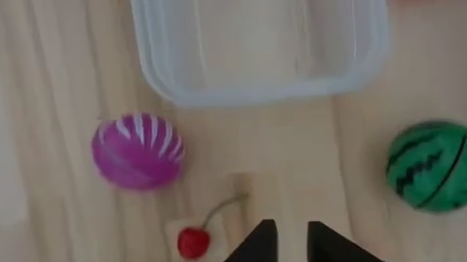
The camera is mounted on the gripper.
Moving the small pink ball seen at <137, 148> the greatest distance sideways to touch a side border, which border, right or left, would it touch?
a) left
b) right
b
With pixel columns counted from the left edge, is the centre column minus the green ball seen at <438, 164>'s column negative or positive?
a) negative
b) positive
a
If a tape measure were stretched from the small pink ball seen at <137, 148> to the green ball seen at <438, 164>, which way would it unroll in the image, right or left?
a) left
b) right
b
